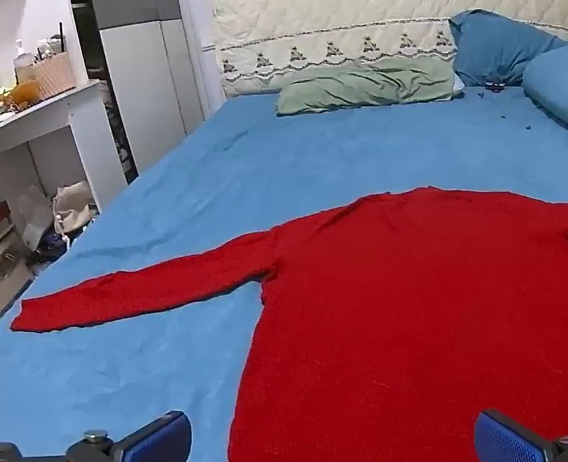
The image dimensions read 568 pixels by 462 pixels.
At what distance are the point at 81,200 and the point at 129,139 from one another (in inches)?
12.77

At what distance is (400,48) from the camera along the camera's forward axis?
1684 mm

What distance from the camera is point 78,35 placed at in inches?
46.77

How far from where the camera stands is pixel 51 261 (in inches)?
49.76

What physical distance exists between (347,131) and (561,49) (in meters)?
0.778

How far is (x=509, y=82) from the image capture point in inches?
57.71

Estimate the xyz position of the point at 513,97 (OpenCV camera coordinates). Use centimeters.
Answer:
(77.8, -50.4, 133.0)

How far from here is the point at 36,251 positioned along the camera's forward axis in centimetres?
125.7

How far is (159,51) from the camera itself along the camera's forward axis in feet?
5.490

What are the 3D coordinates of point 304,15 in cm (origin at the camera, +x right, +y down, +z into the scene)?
(6.2, -93.8, 171.2)

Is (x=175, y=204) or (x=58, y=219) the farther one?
(x=58, y=219)

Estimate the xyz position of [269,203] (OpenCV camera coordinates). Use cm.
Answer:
(-2.7, -5.2, 83.0)

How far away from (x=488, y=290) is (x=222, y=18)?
1773 mm

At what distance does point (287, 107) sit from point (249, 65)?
0.483m

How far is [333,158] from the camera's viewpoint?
99.0 cm

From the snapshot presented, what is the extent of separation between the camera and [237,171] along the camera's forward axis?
3.354 feet

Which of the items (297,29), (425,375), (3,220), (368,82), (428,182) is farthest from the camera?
(297,29)

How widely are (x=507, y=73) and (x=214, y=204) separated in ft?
4.185

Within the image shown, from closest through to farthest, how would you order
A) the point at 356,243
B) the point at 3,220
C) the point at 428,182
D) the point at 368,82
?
the point at 356,243, the point at 428,182, the point at 3,220, the point at 368,82

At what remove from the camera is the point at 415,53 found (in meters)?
1.676

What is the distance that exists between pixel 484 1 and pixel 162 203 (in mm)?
1532

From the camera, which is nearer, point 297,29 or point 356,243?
point 356,243

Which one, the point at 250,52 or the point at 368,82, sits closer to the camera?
the point at 368,82
